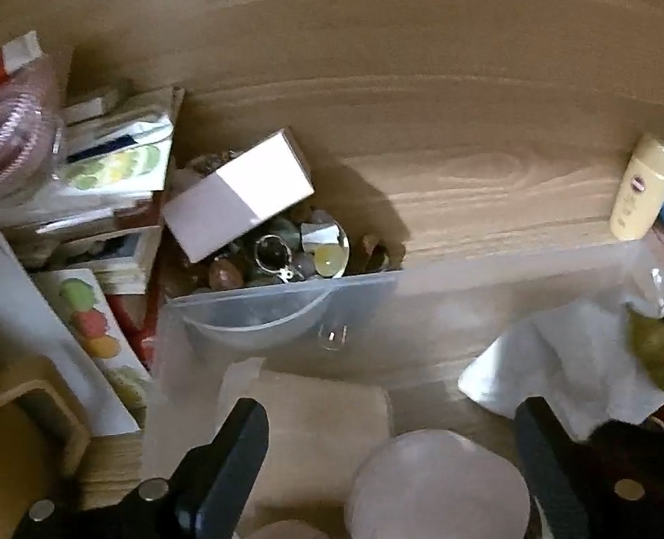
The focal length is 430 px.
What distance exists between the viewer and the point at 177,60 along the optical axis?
0.209 m

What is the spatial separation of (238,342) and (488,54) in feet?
0.749

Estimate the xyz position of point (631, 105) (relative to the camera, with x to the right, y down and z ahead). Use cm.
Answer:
(23.9, -14.2, 26.6)

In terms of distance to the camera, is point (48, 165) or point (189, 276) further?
point (189, 276)

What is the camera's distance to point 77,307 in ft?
0.529

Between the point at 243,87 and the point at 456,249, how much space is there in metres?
0.199

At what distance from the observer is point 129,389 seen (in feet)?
0.669

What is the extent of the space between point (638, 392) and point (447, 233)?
0.668ft

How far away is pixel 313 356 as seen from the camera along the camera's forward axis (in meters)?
0.233

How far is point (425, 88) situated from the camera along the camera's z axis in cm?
24.7

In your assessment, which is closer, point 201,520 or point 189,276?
point 201,520

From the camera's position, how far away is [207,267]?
212 mm

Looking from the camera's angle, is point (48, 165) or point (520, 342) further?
point (520, 342)

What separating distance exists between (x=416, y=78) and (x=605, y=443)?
0.736 feet

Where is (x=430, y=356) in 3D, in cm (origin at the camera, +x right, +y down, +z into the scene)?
(5.6, 5.0, 23.5)

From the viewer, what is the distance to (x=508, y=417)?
0.638ft

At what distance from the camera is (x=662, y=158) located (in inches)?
9.93

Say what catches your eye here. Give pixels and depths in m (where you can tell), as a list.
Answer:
- cream tube (645, 188): 0.275 m
- clear bin (463, 278)
- white round lid (438, 529): 0.116 m
- table (497, 160): 0.290 m
